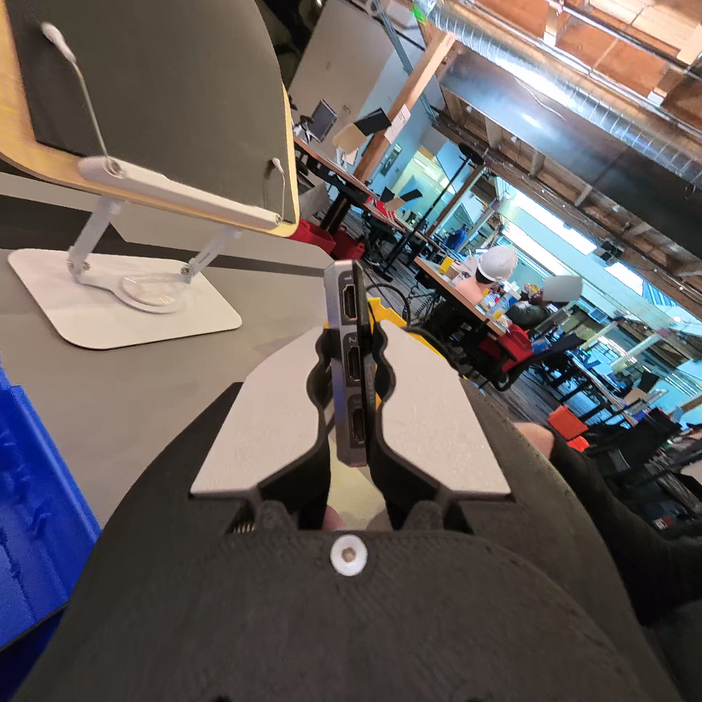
1. How far away does the spot at pixel (315, 542) sit from the point where this was shot?
0.051 metres
2. How far is the spot at pixel (124, 275) to the spot at pixel (553, 546)?
0.503 metres
3. Which lies at the greater depth: the spot at pixel (124, 275) or the spot at pixel (323, 377)?
The spot at pixel (124, 275)
4. Say the depth of the spot at pixel (553, 546).
0.054 metres
5. Need depth of the spot at pixel (353, 349) from the camera.
0.129 metres
